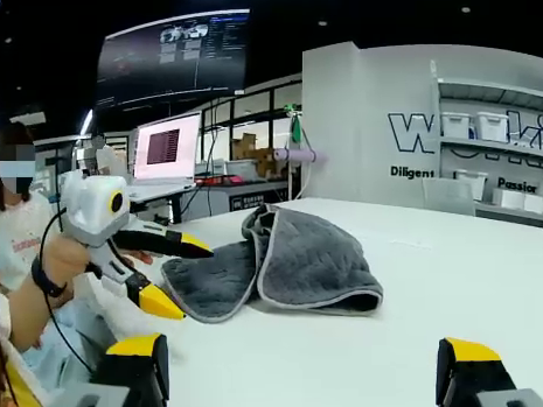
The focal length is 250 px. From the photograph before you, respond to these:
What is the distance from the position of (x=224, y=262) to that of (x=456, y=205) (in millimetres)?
1520

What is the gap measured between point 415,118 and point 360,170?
2.921 feet

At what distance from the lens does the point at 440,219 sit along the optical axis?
2.344 feet

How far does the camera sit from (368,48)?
96.03 inches

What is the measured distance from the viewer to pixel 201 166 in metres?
3.024

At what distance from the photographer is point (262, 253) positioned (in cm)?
34.2

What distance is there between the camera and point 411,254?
439 millimetres

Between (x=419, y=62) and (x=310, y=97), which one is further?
(x=310, y=97)

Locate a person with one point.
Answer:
(11, 237)

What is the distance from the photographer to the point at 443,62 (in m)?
1.933

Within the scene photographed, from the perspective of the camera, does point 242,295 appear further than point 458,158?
No

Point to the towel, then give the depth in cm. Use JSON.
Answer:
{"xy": [279, 266], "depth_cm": 31.9}

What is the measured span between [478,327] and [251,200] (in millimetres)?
2468

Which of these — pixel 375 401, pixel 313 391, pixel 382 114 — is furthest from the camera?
pixel 382 114

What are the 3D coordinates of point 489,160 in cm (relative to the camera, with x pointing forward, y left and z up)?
(170.3, -213.1, 49.1)

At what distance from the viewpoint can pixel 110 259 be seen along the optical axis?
0.213 metres

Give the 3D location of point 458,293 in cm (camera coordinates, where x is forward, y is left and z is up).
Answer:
(27.0, -27.5, -13.2)

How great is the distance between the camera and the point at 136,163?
0.852 metres

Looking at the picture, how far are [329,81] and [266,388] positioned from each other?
321.5 cm
